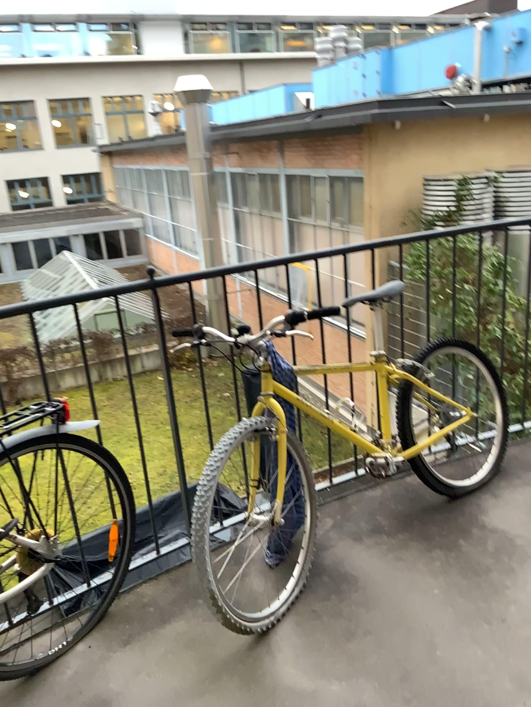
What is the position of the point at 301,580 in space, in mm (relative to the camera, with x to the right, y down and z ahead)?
(122, 770, 1929)

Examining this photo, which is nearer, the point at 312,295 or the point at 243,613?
the point at 243,613

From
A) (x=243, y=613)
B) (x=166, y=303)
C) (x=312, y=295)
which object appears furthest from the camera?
(x=312, y=295)

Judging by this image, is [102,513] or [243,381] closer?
[102,513]

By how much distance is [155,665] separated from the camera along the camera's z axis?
1672 millimetres

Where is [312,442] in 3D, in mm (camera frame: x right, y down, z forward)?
(176, 350, 2139)

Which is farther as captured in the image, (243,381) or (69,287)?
(243,381)

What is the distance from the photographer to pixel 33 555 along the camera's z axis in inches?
66.6

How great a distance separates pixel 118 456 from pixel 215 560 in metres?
0.47

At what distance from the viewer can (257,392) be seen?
1.98 meters

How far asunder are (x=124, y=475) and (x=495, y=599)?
1226 millimetres

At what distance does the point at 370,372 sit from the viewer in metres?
2.20

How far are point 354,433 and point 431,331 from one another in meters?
0.61

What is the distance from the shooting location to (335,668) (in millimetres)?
1617

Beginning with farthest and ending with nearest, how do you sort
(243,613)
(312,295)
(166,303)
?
(312,295), (166,303), (243,613)

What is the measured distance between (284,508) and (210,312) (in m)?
0.73

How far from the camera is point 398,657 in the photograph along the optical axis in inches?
64.4

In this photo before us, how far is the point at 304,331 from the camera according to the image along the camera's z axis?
206cm

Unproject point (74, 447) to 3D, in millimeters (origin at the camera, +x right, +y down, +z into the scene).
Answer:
(-559, 300, 1732)

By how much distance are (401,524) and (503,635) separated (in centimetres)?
56

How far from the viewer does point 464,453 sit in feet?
8.41

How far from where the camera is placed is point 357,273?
7.46 feet

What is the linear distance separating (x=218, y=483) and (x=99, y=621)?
0.67m
